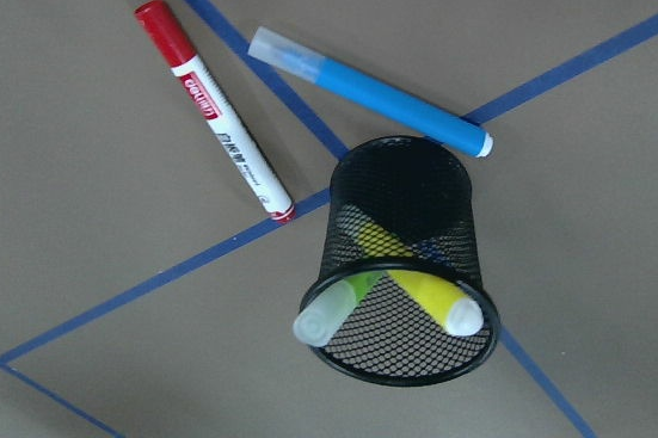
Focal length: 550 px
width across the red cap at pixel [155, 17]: 1.5cm.
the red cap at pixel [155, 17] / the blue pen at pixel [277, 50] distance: 5.9cm.
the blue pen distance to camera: 26.6cm.
